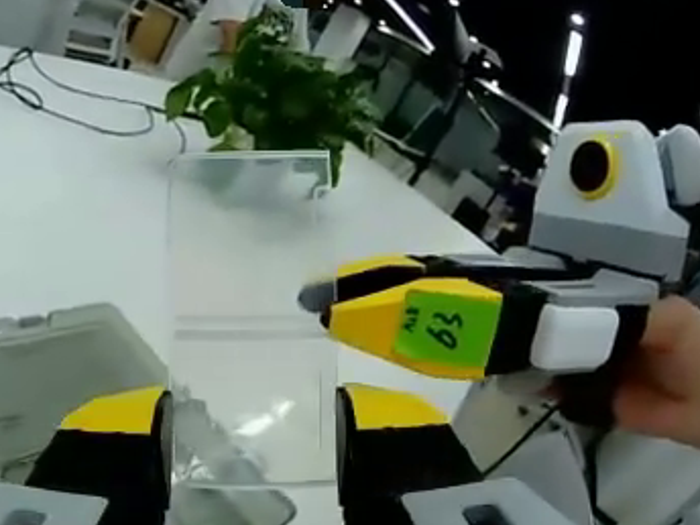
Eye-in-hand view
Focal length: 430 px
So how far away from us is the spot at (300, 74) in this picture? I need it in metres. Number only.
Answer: 0.616
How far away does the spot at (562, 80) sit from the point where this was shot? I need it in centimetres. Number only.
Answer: 460.1
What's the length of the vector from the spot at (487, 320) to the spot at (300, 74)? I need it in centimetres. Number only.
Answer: 59.6
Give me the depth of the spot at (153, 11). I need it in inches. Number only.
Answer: 141.7
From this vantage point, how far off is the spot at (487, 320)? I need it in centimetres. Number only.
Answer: 11.6
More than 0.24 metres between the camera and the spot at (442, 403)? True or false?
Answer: True.
